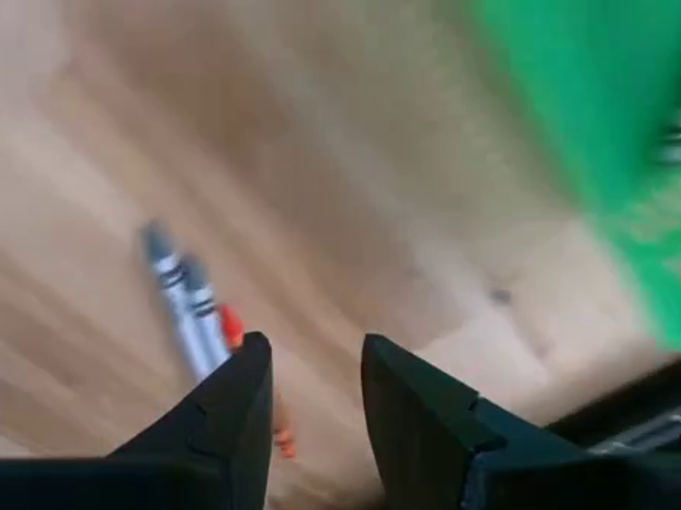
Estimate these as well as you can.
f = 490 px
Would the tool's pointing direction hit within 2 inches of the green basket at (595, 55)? no
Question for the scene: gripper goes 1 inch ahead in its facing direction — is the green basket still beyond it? yes
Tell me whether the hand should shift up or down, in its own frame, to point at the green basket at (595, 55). up
